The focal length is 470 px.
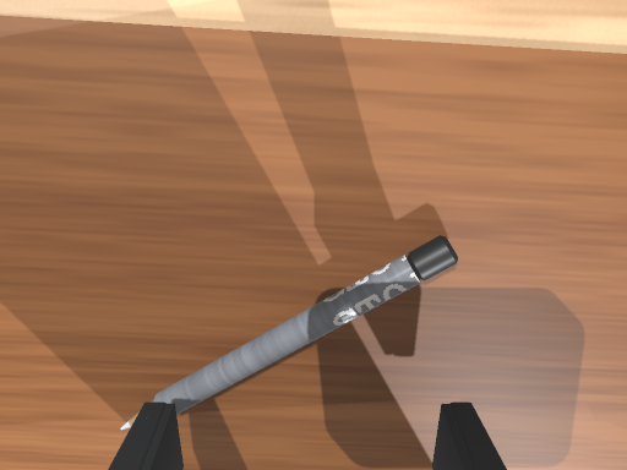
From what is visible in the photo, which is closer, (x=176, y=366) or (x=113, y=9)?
(x=113, y=9)

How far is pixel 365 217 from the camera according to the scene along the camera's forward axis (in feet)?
0.367

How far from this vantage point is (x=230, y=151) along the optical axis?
0.346 ft

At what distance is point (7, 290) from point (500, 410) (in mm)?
139

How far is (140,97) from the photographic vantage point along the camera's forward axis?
10.1 centimetres

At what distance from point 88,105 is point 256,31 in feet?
0.131

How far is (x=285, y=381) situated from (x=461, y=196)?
0.069 meters

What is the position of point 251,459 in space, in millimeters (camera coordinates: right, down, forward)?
(-19, 69, 143)

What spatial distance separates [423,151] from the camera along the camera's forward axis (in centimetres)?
10.6

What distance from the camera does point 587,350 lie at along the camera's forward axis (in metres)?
0.128

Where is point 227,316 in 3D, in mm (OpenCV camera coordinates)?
(-23, 21, 123)

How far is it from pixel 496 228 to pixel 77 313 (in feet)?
0.357

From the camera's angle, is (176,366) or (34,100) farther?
(176,366)

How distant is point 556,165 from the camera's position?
0.107 metres

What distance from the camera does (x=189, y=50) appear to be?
0.319 ft

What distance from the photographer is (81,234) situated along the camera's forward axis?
113 millimetres
